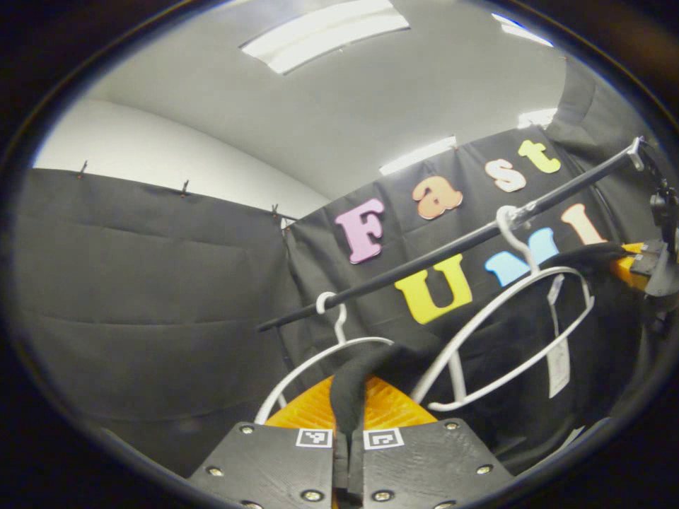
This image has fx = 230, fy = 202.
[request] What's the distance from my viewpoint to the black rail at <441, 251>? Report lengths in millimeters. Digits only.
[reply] 260
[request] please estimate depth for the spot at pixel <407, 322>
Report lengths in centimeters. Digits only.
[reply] 89.6
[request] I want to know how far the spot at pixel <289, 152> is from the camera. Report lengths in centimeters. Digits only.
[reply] 231.0
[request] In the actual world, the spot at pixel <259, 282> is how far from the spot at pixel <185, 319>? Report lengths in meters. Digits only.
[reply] 0.436
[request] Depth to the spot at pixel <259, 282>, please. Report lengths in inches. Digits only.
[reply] 41.0
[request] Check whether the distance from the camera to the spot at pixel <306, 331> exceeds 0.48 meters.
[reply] yes
